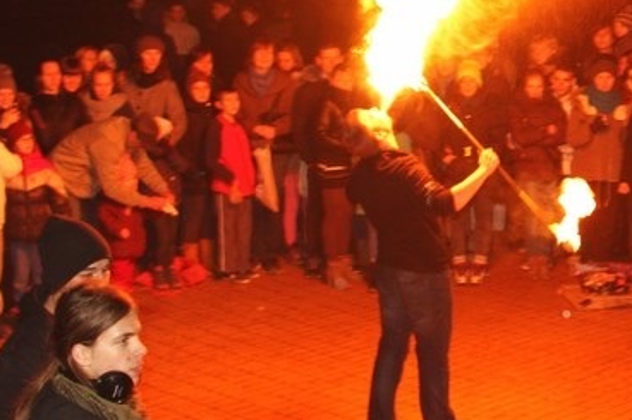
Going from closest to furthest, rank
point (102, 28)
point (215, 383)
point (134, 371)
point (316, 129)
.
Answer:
point (134, 371), point (215, 383), point (316, 129), point (102, 28)

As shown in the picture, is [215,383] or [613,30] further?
[613,30]

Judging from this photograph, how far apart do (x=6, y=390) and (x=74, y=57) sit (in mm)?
9031

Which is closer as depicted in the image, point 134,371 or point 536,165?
point 134,371

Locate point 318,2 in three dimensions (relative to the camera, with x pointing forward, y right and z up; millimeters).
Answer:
(32041, 47, 4285)

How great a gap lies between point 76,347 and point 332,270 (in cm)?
923

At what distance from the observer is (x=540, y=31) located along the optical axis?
15963 mm

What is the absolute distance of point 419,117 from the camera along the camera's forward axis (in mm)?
12970

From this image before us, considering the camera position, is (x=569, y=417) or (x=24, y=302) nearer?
(x=24, y=302)

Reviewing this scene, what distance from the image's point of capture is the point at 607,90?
1346 cm

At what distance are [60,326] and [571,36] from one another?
57.4ft

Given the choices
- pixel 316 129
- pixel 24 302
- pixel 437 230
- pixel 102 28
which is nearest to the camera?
pixel 24 302

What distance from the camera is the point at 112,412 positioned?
4.03 metres

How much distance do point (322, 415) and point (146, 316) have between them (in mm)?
2863

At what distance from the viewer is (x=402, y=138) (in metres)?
13.2

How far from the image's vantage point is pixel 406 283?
8716 mm

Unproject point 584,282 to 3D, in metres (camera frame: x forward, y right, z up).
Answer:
(12.43, 2.16, -0.59)

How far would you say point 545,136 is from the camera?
13.3 metres

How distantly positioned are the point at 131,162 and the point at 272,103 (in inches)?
66.2

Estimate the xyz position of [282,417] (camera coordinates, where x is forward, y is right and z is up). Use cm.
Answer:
(987, -20, -129)

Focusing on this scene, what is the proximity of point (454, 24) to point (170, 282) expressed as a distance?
162 inches

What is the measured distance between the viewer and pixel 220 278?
13618 millimetres

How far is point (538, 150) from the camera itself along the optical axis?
43.8 feet
